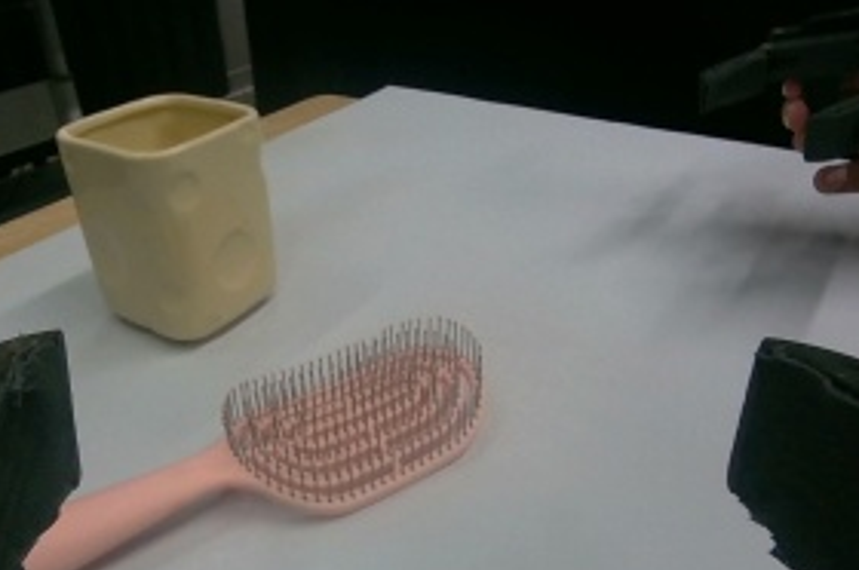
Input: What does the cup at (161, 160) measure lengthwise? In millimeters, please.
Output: 137
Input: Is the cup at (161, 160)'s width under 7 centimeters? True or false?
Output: false
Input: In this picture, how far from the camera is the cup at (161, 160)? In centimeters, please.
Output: 30.0
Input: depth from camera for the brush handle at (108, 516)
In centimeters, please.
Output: 24.3
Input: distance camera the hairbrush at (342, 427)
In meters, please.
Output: 0.292
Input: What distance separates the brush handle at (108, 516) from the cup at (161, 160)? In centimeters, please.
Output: 15.6
